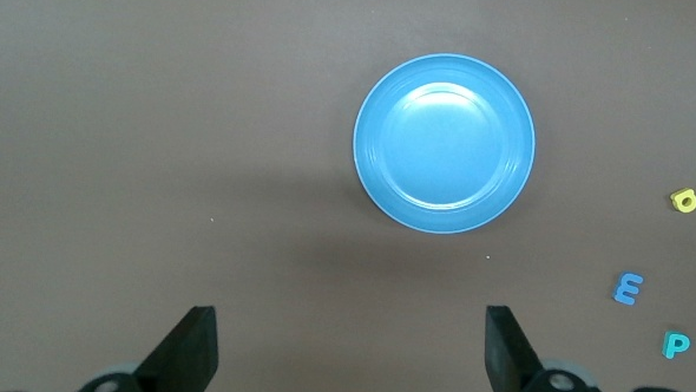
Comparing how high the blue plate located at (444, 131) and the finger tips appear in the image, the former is higher.
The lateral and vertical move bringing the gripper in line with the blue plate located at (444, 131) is 8.1 cm right and 4.4 cm up.
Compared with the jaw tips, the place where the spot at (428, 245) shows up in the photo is higher.
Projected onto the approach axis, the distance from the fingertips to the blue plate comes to 35.8 cm.
